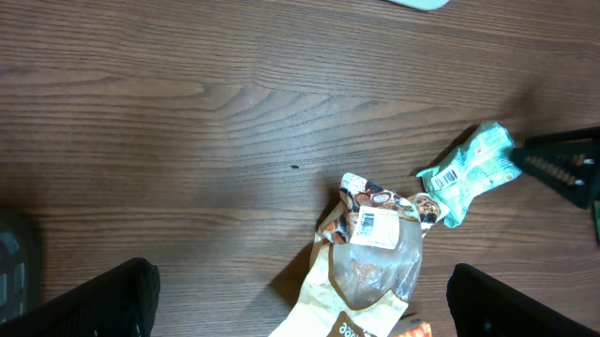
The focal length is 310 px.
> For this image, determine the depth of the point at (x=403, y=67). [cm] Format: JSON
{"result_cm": 34.5}
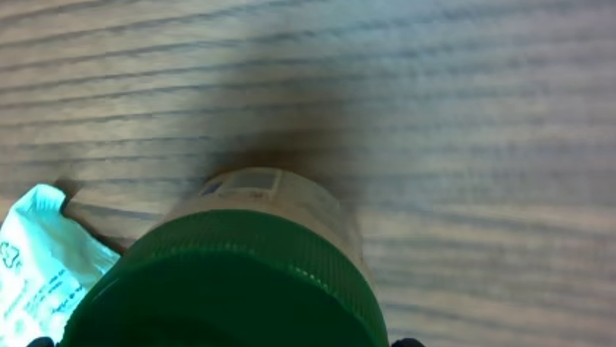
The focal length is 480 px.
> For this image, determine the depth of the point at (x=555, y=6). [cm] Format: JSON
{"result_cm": 15.6}
